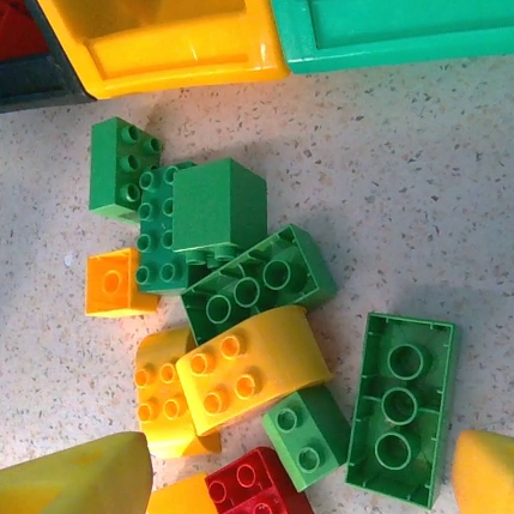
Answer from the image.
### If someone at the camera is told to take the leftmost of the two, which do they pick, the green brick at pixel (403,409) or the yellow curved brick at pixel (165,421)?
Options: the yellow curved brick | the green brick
the yellow curved brick

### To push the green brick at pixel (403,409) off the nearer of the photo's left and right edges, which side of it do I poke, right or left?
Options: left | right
left

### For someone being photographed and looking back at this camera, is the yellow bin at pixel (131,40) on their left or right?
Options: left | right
right

